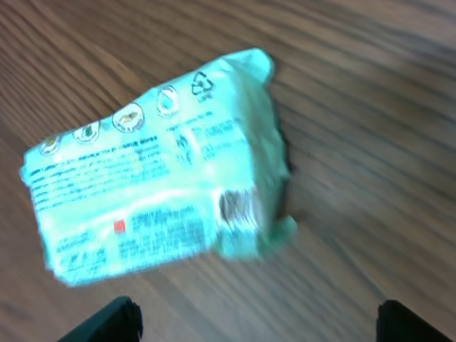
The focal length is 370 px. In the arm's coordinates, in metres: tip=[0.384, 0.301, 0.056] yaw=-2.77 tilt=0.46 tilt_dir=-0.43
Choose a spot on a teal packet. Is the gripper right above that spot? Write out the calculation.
Teal packet: pixel (155, 184)
Spot straight below the gripper: (315, 253)
Gap right in the image ≈ -0.059 m
Gap up in the image ≈ 0.030 m
Image right, in the arm's axes = (cos(yaw), sin(yaw)) = (cos(-2.77), sin(-2.77)) = (-0.932, -0.363)
Image up, in the arm's axes = (-sin(yaw), cos(yaw)) = (0.363, -0.932)
Move = gap right × image right + gap up × image up = -0.059 × (-0.932, -0.363) + 0.030 × (0.363, -0.932) = (0.066, -0.007) m
New position = tip + move = (0.384, 0.301) + (0.066, -0.007) = (0.450, 0.294) m
Distance to move = √(0.066² + (-0.007)²) = 0.066 m
Lined up (within 0.02 m)? 0.066 ≥ 0.02, so no
